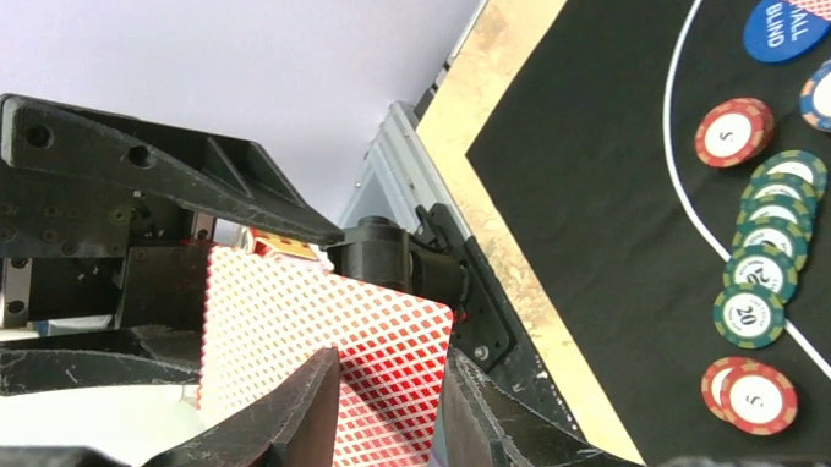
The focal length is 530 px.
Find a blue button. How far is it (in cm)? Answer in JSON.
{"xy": [783, 33], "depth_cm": 31.5}
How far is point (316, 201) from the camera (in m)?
0.813
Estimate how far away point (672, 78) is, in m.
0.378
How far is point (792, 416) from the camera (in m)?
0.285
